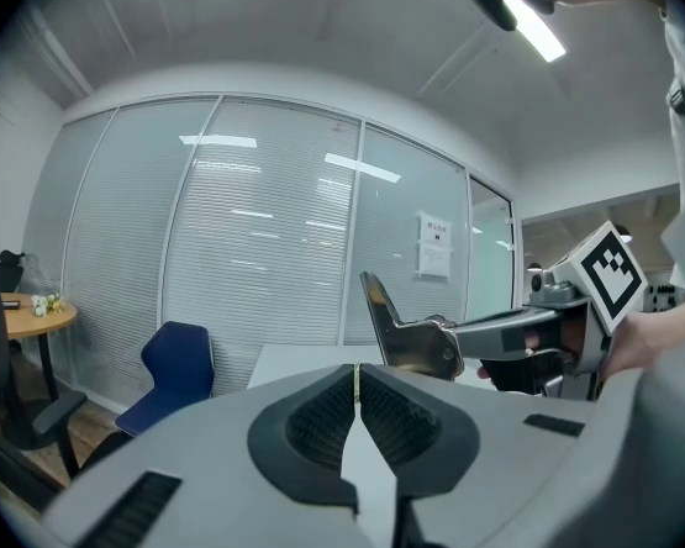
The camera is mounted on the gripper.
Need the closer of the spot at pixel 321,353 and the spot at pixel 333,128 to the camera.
spot at pixel 321,353

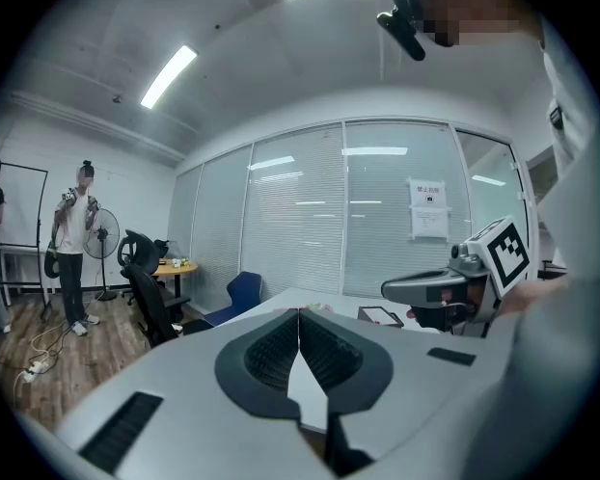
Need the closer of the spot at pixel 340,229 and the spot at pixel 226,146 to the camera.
spot at pixel 340,229

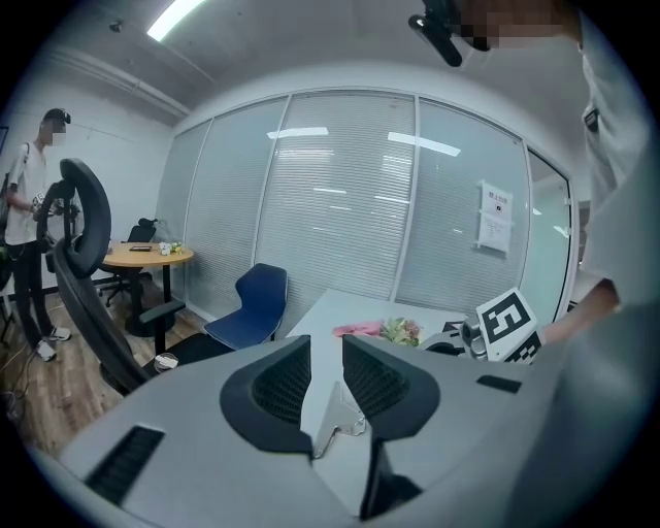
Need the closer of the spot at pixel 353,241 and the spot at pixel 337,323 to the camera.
spot at pixel 337,323

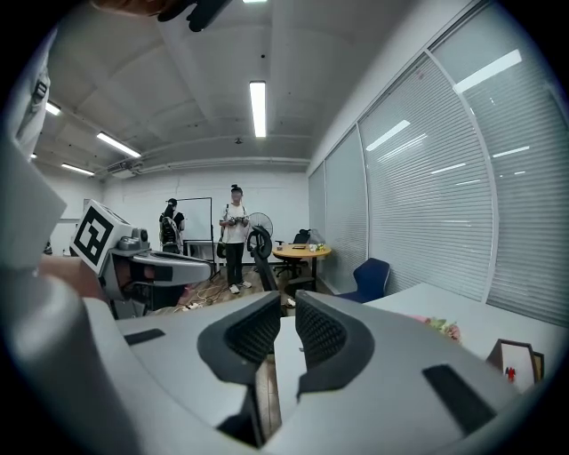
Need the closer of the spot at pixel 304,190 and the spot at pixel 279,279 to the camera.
spot at pixel 279,279

